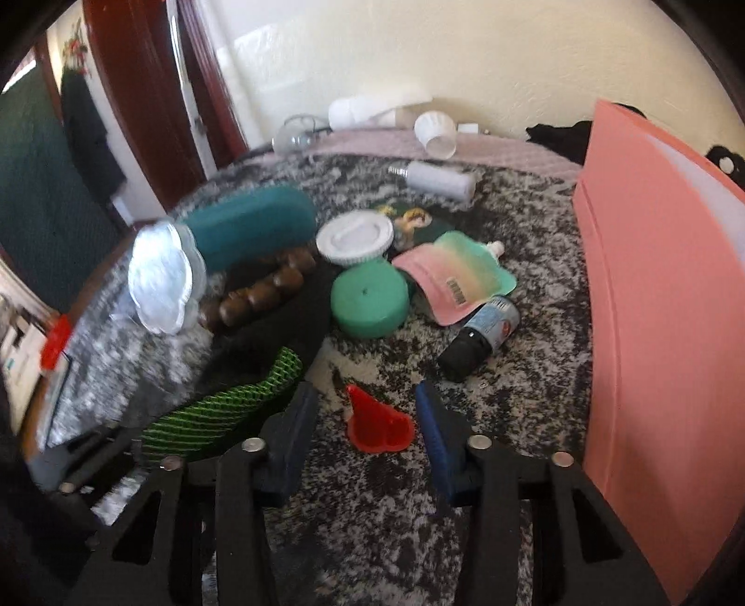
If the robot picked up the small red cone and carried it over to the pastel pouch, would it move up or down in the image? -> up
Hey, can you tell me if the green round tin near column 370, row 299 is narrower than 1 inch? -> no
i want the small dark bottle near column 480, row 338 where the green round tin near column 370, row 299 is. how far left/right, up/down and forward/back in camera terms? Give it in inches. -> 2.4 inches left, then 0.9 inches up, then 1.3 inches forward
